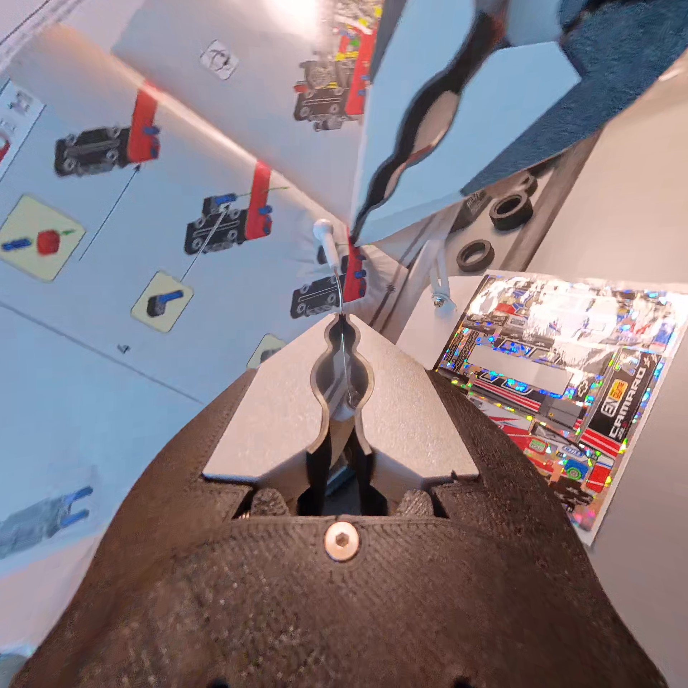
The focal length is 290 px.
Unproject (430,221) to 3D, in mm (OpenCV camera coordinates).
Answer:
(55, -77, 183)

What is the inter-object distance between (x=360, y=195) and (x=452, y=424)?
4.40 inches

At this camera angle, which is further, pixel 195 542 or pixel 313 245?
pixel 313 245

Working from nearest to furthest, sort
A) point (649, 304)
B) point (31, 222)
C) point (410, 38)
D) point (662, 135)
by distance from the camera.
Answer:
point (410, 38), point (31, 222), point (649, 304), point (662, 135)

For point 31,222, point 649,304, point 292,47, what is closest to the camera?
point 31,222

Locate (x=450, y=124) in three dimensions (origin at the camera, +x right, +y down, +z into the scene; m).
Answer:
(0.038, -0.079, 0.103)

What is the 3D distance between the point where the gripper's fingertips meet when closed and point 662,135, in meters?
0.392

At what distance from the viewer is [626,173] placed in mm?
290

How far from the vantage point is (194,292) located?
146 millimetres

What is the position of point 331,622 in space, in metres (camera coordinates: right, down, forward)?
(-0.002, 0.040, 0.041)

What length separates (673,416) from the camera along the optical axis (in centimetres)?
18.9

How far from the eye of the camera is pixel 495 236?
367mm

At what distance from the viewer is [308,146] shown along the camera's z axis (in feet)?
0.549

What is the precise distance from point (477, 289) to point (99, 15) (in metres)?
0.351

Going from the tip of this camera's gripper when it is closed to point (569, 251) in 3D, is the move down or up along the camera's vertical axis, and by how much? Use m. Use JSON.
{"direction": "up", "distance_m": 0.079}

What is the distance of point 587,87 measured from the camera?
0.264ft

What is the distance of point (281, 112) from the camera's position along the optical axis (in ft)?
0.537

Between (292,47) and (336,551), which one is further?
(292,47)

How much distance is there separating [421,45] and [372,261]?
0.086 m

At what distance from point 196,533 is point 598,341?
30.0 centimetres

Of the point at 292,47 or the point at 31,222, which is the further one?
the point at 292,47

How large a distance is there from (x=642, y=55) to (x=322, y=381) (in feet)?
0.403

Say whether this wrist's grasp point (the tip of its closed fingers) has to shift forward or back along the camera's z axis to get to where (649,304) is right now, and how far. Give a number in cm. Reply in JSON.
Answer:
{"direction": "forward", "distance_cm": 7.4}

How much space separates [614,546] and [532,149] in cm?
23.3

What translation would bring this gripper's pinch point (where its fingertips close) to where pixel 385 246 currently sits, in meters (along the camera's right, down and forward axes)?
(0.025, -0.045, 0.023)

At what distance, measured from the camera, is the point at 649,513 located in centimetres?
17.6

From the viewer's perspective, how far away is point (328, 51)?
0.558 feet
